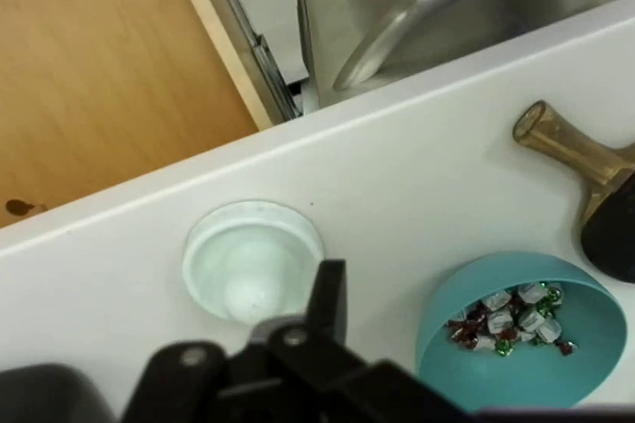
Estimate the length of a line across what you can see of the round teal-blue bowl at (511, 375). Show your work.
Real size: about 16.8 cm
Edge pixels: (418, 333), (626, 326)
Size in the image = sqrt((626 - 418)^2 + (333 - 326)^2) = 208 px
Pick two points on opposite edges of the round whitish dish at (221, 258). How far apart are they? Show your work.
Real size: about 8.6 cm
Edge pixels: (232, 321), (270, 202)
Size in the image = sqrt((270 - 232)^2 + (321 - 202)^2) = 125 px
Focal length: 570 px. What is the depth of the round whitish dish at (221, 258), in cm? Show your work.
Depth = focal length * real size / size in the image = 570 * 8.6 / 125 = 39.2 cm
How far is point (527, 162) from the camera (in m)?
0.421
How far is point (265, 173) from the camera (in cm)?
39.1
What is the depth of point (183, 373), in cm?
10.2
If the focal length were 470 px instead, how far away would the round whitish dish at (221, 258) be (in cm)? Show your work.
Depth = focal length * real size / size in the image = 470 * 8.6 / 125 = 32.3 cm
